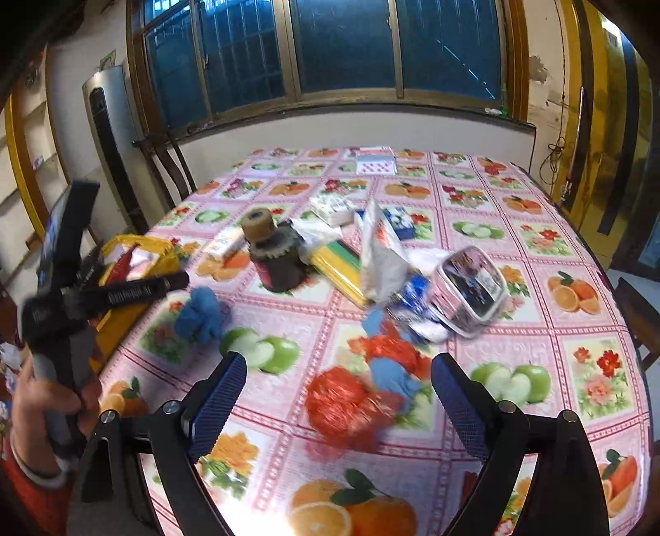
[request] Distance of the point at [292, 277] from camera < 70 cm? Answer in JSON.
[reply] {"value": true}
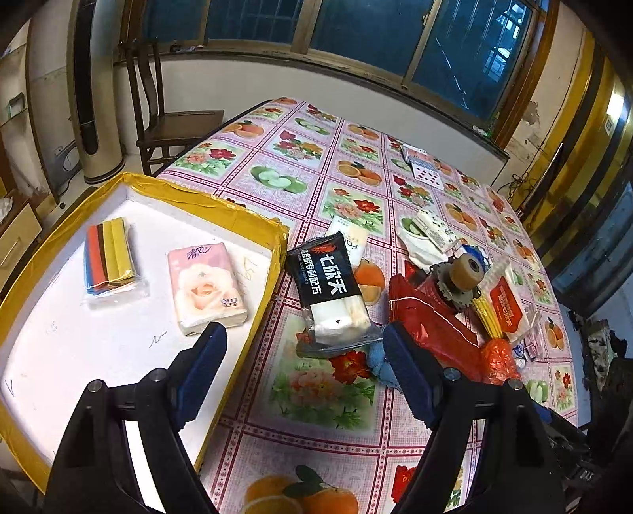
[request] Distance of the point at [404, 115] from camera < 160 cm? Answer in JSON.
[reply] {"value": true}
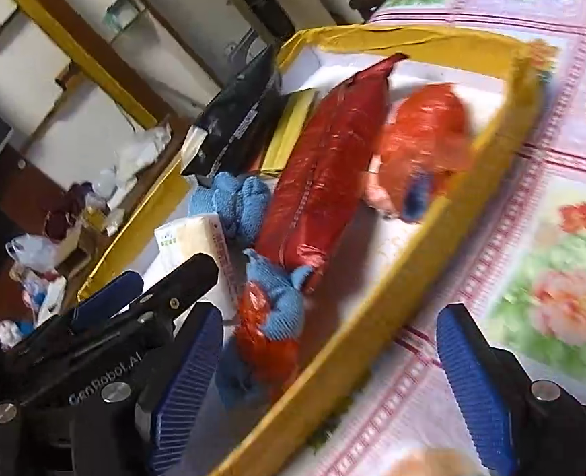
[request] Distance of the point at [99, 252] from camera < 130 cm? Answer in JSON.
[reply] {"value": false}
